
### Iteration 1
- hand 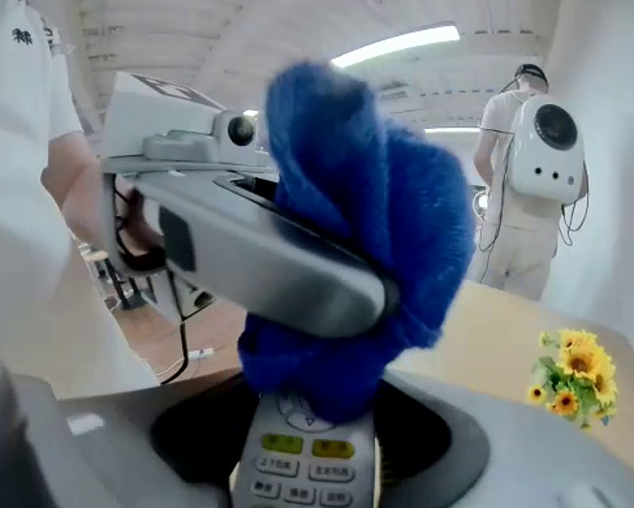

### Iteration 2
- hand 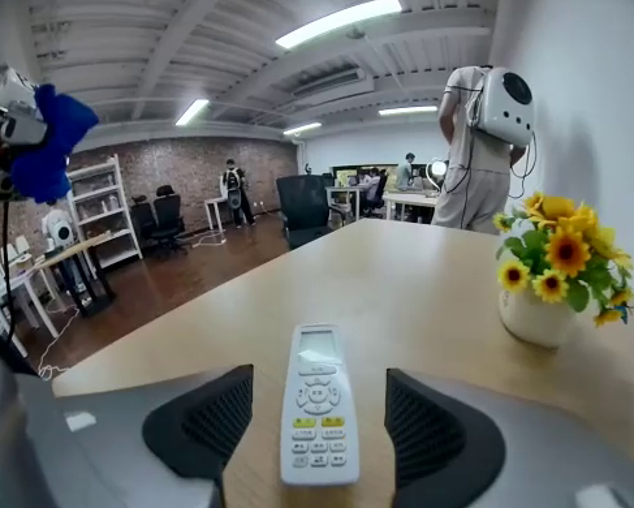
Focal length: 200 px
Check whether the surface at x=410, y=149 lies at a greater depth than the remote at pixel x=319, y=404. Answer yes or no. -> Yes.
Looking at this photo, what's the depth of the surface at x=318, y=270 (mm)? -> 385 millimetres.
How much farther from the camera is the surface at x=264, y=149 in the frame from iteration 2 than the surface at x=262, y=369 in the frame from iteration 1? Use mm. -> 5376 millimetres.
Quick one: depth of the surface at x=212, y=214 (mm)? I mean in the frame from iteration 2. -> 4662 millimetres.
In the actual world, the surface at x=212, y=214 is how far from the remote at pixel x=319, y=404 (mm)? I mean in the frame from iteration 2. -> 5362 millimetres.
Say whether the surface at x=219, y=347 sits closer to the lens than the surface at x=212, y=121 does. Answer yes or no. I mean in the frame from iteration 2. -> Yes.
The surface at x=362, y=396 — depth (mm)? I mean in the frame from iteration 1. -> 60 millimetres.
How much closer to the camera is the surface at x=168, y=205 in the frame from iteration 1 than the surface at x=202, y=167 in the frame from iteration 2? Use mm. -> 4152 millimetres.
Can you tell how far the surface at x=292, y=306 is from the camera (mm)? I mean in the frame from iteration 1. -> 63 millimetres.
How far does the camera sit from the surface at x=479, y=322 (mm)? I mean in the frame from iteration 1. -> 470 millimetres.
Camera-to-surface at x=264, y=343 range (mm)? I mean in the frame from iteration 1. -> 80 millimetres.
